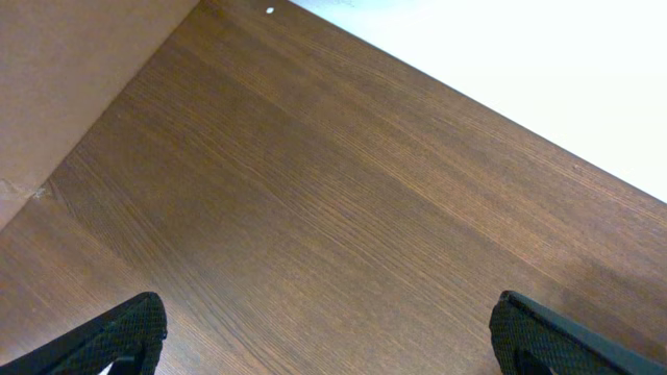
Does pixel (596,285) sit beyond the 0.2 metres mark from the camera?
yes
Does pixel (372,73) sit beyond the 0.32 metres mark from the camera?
yes
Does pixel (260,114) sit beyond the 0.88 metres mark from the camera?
no
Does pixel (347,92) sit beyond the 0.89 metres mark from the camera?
no
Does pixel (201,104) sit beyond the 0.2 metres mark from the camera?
yes
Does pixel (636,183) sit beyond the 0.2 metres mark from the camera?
yes
